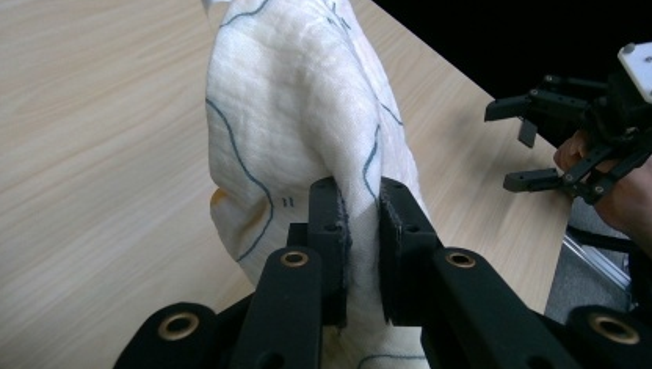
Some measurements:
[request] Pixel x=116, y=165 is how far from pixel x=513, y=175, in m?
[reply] 0.321 metres
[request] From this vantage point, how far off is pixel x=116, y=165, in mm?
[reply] 244 millimetres
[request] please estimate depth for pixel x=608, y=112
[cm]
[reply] 28.5 centimetres
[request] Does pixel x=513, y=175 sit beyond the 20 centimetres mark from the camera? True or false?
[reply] true
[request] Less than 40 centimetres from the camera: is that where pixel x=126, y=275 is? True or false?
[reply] true
